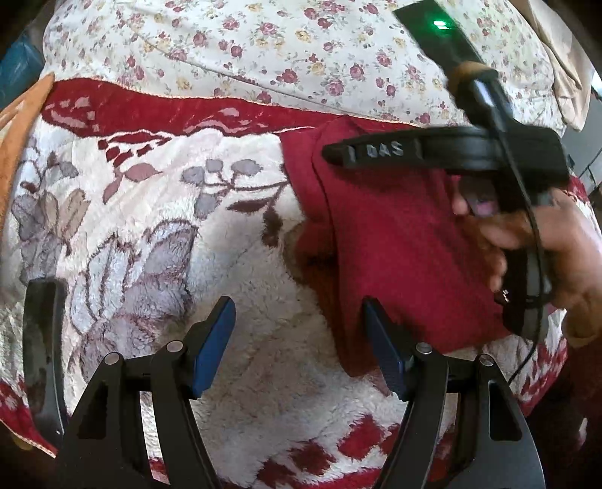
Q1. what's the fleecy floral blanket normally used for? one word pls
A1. Warmth

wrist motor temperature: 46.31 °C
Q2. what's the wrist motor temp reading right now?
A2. The wrist motor temperature reads 46.31 °C.

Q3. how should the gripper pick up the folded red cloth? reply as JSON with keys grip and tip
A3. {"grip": "pinch a raised fold", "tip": "close gently and lift slowly so the blanket underneath isn't grabbed too"}

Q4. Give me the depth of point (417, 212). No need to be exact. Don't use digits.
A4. one hundred sixty millimetres

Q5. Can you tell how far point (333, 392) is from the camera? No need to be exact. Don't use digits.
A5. one hundred fifteen millimetres

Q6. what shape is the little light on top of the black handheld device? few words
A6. small rounded dot

